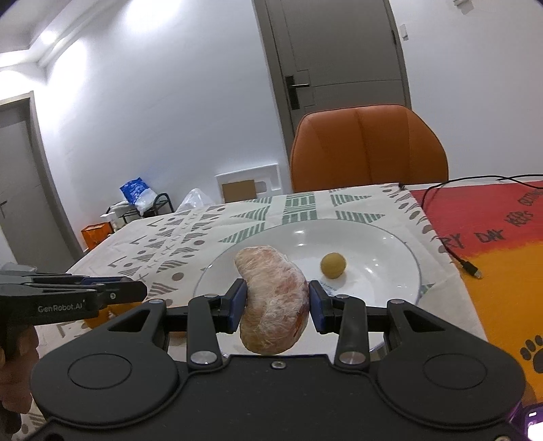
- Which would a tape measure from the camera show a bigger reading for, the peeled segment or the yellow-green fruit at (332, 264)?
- the yellow-green fruit
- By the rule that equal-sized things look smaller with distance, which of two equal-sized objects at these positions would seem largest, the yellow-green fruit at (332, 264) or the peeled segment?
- the peeled segment
